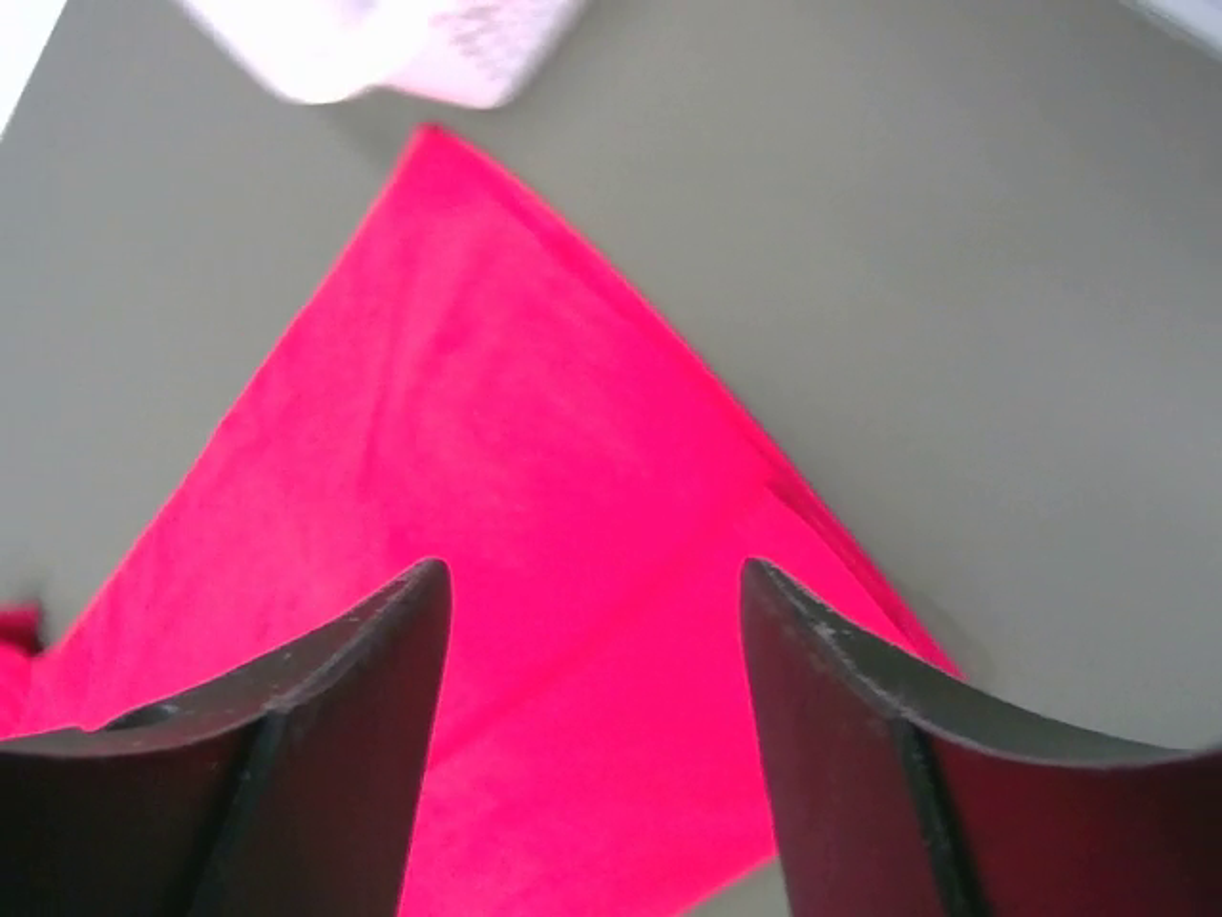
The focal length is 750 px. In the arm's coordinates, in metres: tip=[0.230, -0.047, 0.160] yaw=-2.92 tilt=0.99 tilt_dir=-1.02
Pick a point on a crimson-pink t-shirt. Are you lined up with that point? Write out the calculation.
Crimson-pink t-shirt: at (480, 461)
Spot straight below the gripper: (767, 534)
Offset right in the picture ≈ -0.129 m
Offset up in the picture ≈ 0.029 m
Picture right, in the arm's axes = (cos(yaw), sin(yaw)) = (cos(-2.92), sin(-2.92)) = (-0.976, -0.220)
Picture up, in the arm's axes = (-sin(yaw), cos(yaw)) = (0.220, -0.976)
Move = offset right × picture right + offset up × picture up = -0.129 × (-0.976, -0.220) + 0.029 × (0.220, -0.976) = (0.132, 0.000) m
New position = tip + move = (0.230, -0.047) + (0.132, 0.000) = (0.362, -0.047) m
Length of the move = √(0.132² + 0.000²) = 0.132 m
Lined up (within 0.02 m)? 0.132 ≥ 0.02, so no
